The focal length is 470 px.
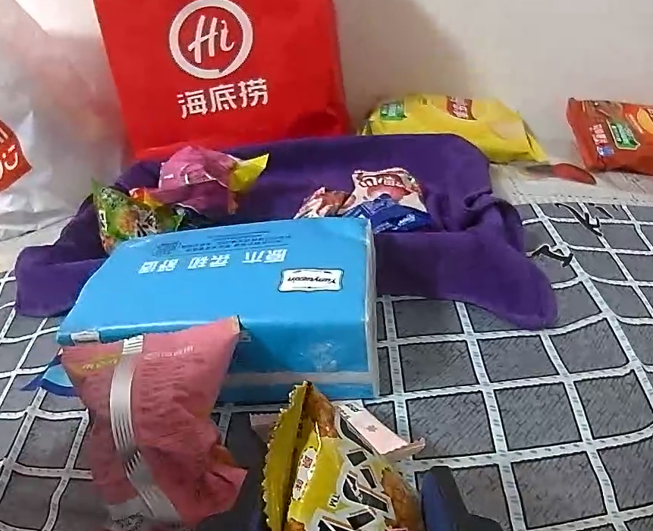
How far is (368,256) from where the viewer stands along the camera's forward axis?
8.75 inches

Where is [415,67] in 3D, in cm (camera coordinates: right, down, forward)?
(10.1, -23.9, 51.7)

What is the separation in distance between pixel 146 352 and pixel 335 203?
0.21m

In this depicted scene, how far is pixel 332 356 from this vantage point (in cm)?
19.8

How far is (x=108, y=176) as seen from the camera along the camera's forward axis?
1.618 feet

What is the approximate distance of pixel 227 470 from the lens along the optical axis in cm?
16.8

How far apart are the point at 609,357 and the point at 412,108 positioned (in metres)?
0.34

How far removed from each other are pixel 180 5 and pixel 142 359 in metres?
0.37

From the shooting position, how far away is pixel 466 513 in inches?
3.27

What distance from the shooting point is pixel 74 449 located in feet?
0.69

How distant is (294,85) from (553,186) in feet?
0.85

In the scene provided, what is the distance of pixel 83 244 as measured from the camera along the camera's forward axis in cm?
35.6

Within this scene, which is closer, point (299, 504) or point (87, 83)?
point (299, 504)

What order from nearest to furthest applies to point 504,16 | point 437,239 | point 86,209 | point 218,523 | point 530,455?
point 218,523 → point 530,455 → point 437,239 → point 86,209 → point 504,16

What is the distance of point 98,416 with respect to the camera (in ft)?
0.51

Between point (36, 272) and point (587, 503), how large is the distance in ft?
1.24

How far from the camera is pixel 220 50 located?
41.6 centimetres

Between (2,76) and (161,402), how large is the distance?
1.442 feet

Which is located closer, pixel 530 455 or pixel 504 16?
pixel 530 455

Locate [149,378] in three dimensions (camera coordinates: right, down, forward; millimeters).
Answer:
(-67, 40, 164)

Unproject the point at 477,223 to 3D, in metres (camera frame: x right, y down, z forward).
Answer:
(0.096, -0.029, 0.291)

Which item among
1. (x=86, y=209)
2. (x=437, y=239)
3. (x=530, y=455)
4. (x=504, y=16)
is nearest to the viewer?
(x=530, y=455)

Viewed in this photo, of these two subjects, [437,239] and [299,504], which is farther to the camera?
[437,239]
